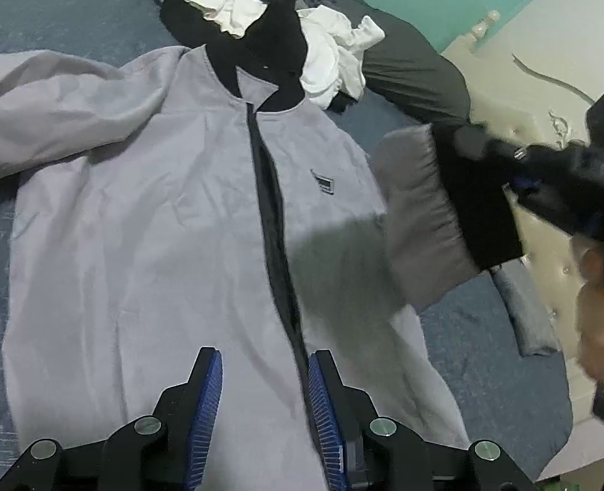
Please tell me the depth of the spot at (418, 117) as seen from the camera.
110.0 cm

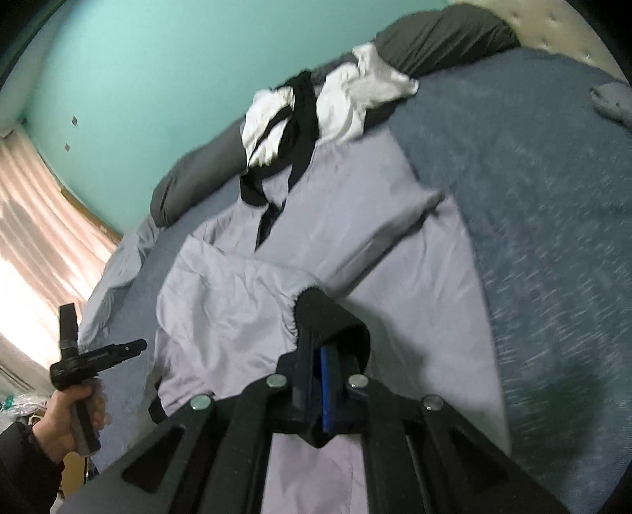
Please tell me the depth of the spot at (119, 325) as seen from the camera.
72.0 cm

